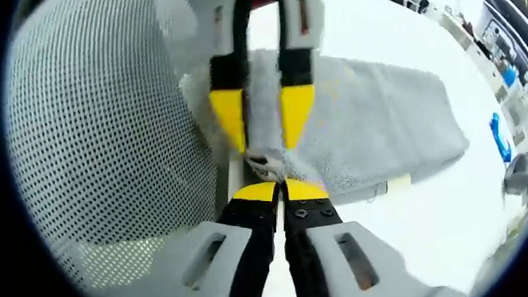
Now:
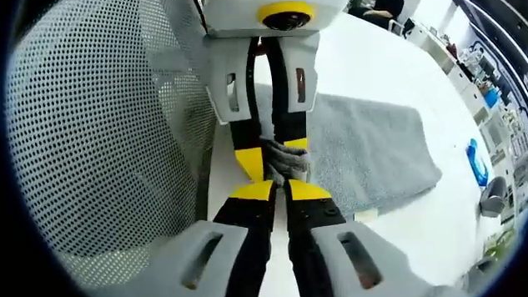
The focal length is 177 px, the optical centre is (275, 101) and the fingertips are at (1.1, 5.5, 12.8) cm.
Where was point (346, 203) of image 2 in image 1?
[377, 169]
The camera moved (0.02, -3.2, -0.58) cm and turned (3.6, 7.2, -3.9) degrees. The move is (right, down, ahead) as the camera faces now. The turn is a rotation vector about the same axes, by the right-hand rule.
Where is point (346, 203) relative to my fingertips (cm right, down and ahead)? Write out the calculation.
Same point in image 1: (377, 169)
Lens distortion: too large to triangulate
Depth ≈ 16.8 cm
Right of the camera ≈ 8.2 cm
Down from the camera ≈ 11.9 cm
Offset = (right, down, depth) - fingertips = (8.2, 11.9, 16.8) - (1.1, 5.5, 12.8) = (7.1, 6.4, 4.0) cm
Between the fingers? no
